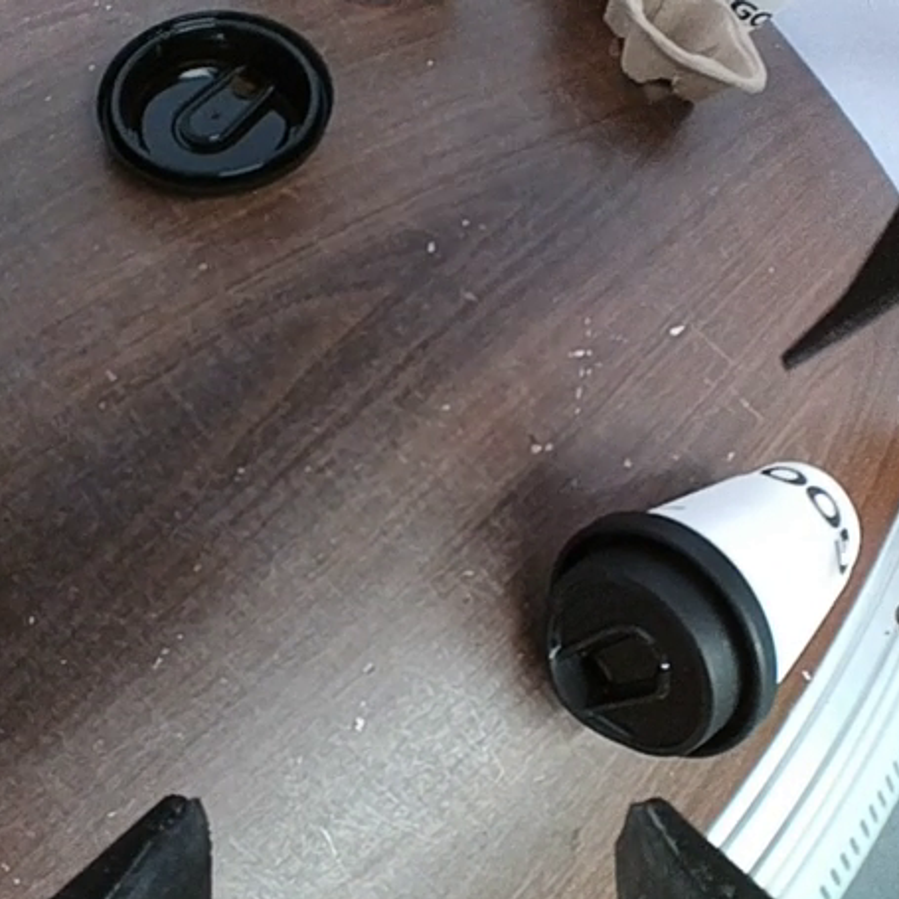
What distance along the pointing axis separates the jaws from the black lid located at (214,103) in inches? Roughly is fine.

About 8 inches.

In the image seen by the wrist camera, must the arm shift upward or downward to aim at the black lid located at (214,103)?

Up.

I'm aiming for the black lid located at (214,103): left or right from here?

Left.

